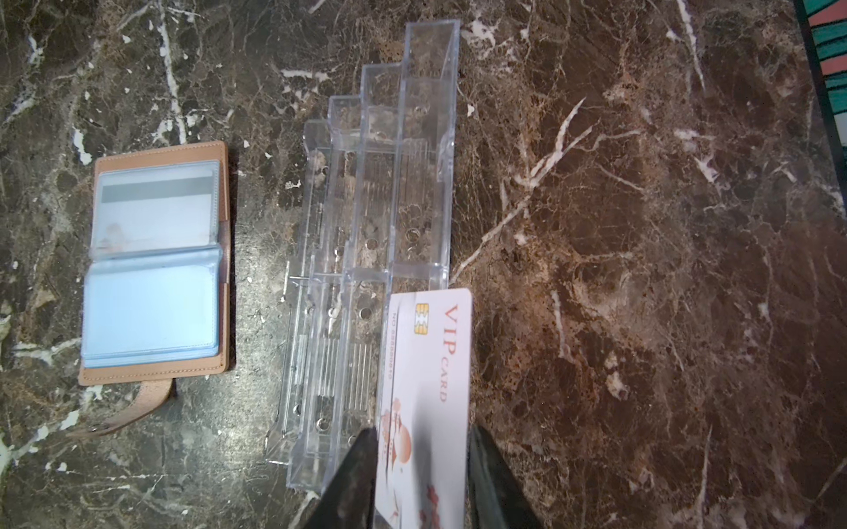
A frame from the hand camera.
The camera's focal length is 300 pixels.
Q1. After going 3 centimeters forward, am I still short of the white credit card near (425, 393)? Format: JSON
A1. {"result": false}

